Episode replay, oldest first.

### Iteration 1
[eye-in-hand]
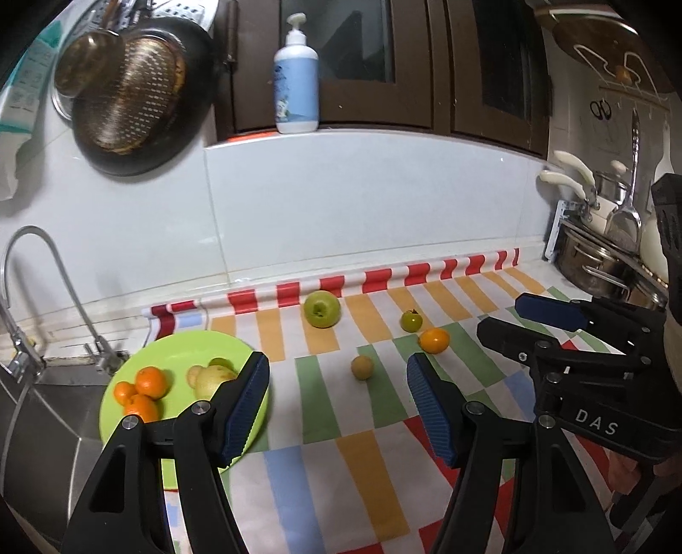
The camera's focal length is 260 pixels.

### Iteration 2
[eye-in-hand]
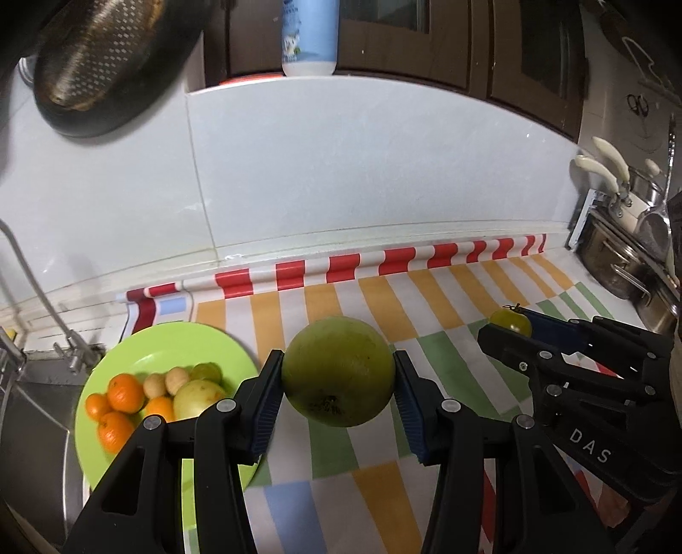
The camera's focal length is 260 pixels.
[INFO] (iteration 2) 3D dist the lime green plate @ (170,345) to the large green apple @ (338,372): 0.23 m.
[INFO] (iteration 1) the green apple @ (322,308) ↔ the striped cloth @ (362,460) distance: 0.19 m.
